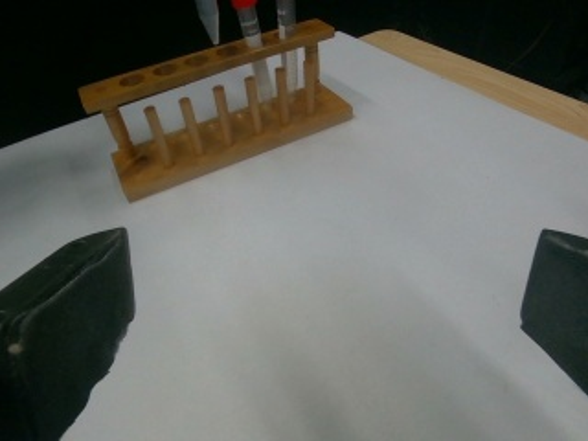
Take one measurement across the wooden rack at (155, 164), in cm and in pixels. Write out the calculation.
Actual span ≈ 10.3 cm
Edge pixels: (202, 52), (242, 158)
Span in the image = sqrt((242 - 202)^2 + (158 - 52)^2) = 113 px
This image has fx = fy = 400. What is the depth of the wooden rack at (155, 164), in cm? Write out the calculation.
Distance = focal length * actual span / span in the image = 400 * 10.3 / 113 = 36.5 cm
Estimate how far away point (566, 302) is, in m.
0.08
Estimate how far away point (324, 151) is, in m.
0.39
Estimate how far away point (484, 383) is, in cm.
22.1
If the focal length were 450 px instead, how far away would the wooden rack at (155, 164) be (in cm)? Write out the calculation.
Distance = focal length * actual span / span in the image = 450 * 10.3 / 113 = 41.0 cm
